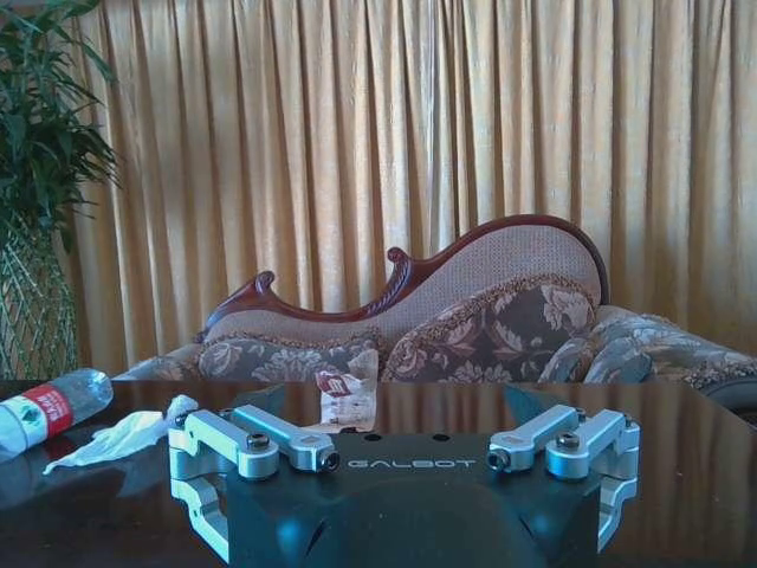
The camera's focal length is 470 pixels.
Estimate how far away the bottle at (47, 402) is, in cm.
57.1
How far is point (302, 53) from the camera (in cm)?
234.9
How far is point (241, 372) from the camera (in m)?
1.673
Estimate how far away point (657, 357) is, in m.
1.110
